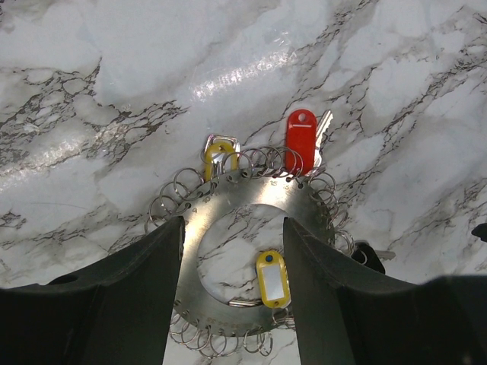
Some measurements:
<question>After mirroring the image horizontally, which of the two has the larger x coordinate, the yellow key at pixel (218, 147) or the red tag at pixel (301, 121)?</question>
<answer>The yellow key.</answer>
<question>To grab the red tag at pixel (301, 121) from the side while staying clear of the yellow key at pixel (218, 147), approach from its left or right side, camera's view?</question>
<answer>Right.</answer>
